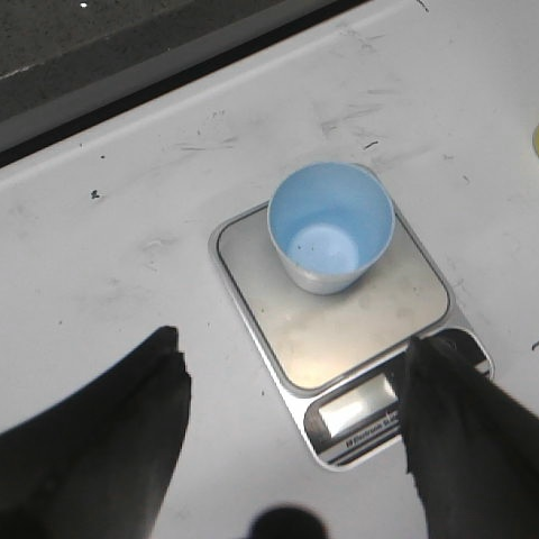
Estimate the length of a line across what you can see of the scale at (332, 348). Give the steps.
True size ≈ 13.9 cm
Opposite edges: (264, 358), (431, 263)
Apparent size = √((431 - 264)² + (358 - 263)²) = 192 px
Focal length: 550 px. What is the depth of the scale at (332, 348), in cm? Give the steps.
Distance = focal length · true size / apparent size = 550 · 13.9 / 192 = 39.8 cm
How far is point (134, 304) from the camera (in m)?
0.427
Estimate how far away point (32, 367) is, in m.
0.409
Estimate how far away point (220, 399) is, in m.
0.403
